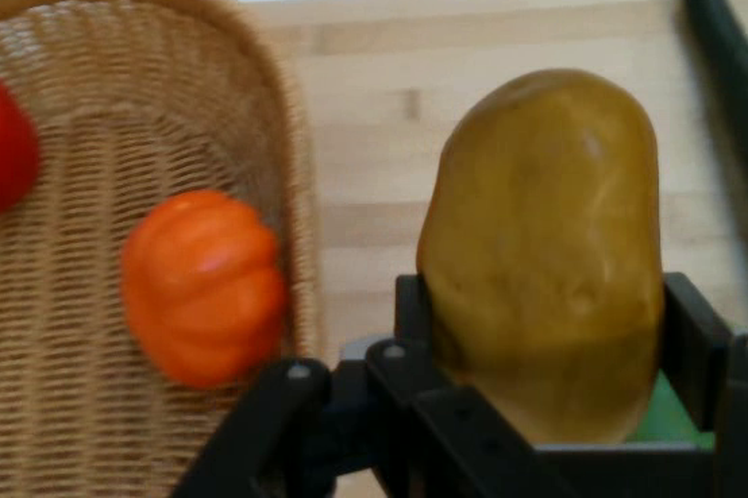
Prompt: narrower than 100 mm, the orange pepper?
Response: yes

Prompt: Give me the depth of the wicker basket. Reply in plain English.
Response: It's roughly 453 mm from the lens.

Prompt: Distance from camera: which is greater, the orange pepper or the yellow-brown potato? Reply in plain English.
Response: The orange pepper, by depth.

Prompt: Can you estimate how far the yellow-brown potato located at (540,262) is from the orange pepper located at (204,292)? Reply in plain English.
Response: ~197 mm

